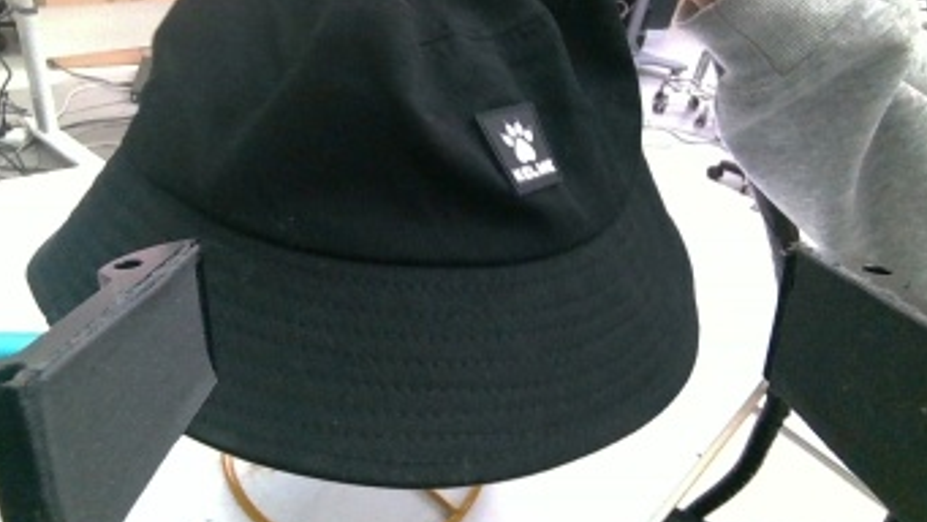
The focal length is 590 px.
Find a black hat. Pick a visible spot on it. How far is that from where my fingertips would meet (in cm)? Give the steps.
Where the fingertips would meet: at (480, 272), depth: about 11.4 cm
Black hat: at (398, 180), depth: about 18.0 cm
Ahead = object depth - fingertip depth = 18.0 - 11.4 = 6.6 cm
Right of the fingertips: about -1.9 cm
Down from the fingertips: about -2.4 cm
Total distance = sqrt(ahead^2 + right^2 + down^2) = sqrt(6.6^2 + (-1.9)^2 + (-2.4)^2) = 7.3 cm
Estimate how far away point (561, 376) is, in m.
0.188
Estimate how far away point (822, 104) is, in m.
0.276
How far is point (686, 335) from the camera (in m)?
0.216
